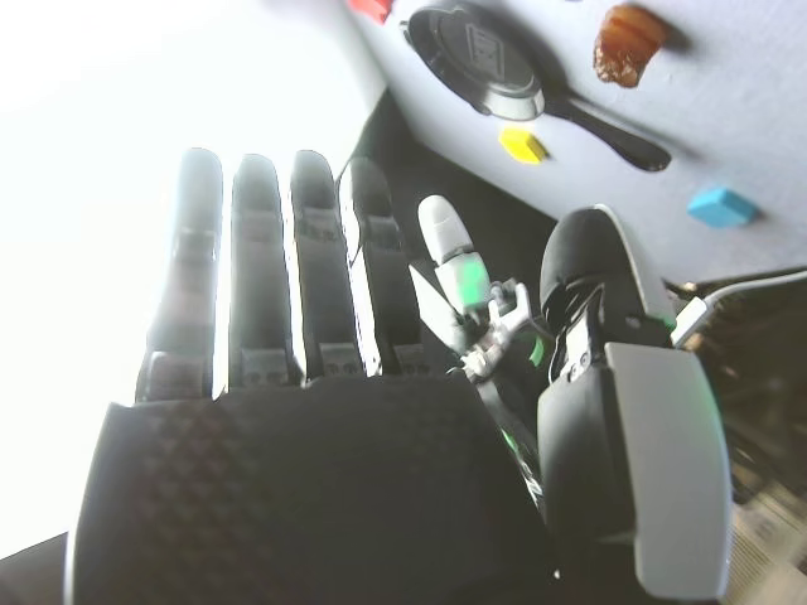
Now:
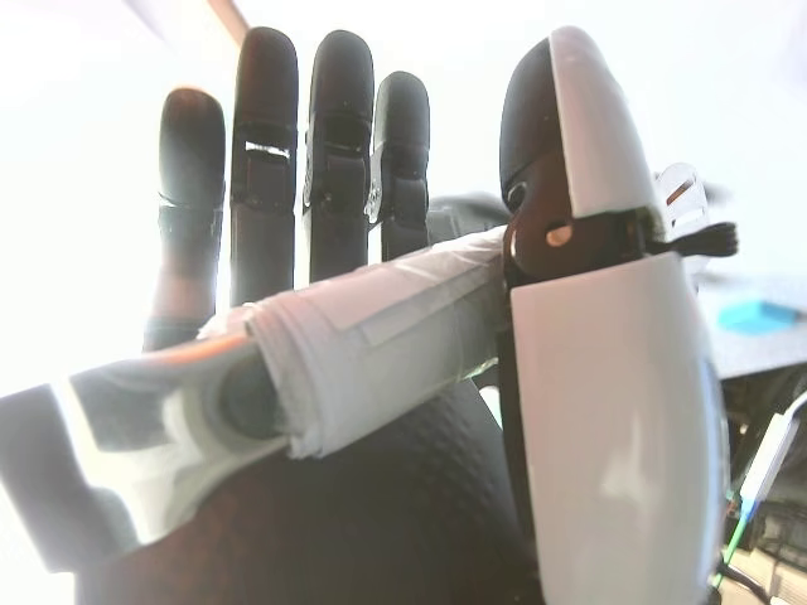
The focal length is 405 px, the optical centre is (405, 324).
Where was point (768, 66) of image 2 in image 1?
out of view
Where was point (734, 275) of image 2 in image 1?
[706, 152]
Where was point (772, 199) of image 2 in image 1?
[739, 62]
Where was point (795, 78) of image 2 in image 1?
out of view
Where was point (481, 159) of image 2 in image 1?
out of view
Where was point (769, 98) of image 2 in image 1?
out of view
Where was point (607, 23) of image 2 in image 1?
out of view
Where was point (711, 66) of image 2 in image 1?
out of view
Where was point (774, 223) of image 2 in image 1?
[740, 93]
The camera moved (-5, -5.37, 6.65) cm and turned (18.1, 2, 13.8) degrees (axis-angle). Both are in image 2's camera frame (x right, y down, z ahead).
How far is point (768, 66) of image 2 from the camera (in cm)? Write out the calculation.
Same point in image 1: out of view, so can't triangulate
Depth ≈ 15.3 cm
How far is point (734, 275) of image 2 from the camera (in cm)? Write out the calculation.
Same point in image 1: (706, 152)
Lens distortion: too large to triangulate
Depth ≈ 31.8 cm
